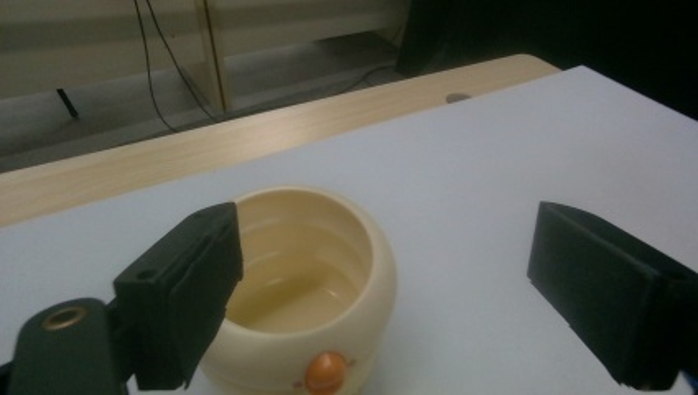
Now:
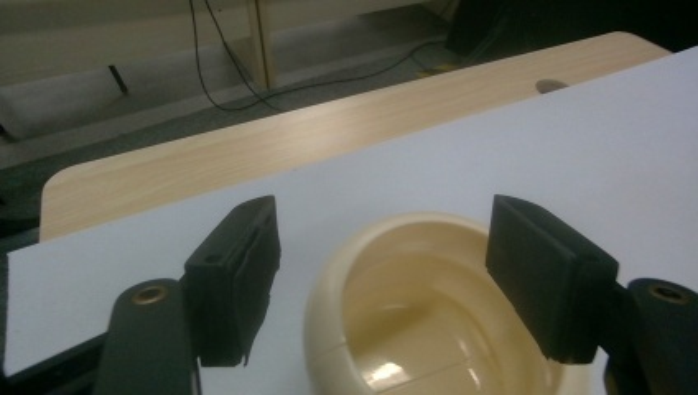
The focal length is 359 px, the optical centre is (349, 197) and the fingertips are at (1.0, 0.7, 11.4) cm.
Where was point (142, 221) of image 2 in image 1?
[61, 217]
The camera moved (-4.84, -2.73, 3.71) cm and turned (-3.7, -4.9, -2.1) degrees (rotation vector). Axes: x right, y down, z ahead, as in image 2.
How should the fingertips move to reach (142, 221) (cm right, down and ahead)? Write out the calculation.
Same point in image 1: (61, 217)
Lens distortion: small
Without the rotation = (61, 217) rotated by (3.7, 4.9, 2.1) degrees = (108, 184)
Disparity in y = 184 − 221 = -37 px
Pixels from centre = 184 − 197 = -13 px
Depth = (focal length × move down − pixels from centre × move ahead) ÷ disparity = (359 × (-2.73) − (-13) × 3.71) ÷ (-37) = (-980.07 − (-48.23)) ÷ (-37) = -931.84 ÷ (-37) = 25.2 cm
Right of the camera ≈ -14.7 cm
Down from the camera ≈ 1.7 cm
From the fingertips = (right, down, depth) − fingertips = (-14.7, 1.7, 25.2) − (1.0, 0.7, 11.4) = (-15.7, 1.0, 13.8) cm
If I closed now, would that point be between the fingertips? no
